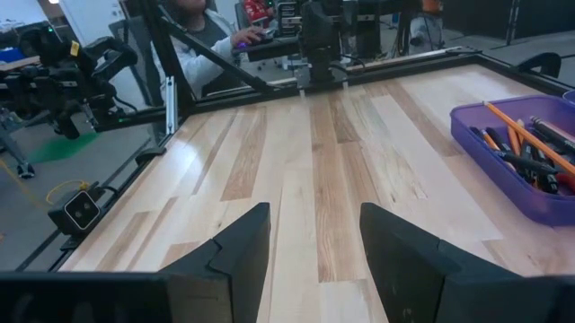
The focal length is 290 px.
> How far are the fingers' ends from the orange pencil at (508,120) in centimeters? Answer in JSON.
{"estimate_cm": 39.0}
